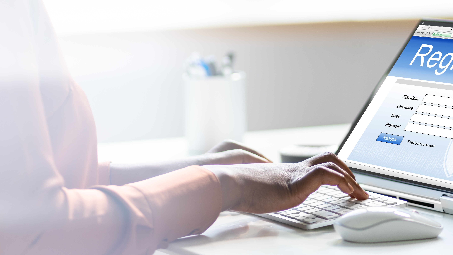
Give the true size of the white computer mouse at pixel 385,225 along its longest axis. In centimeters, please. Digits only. 10.4
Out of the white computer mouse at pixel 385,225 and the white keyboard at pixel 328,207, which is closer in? white computer mouse
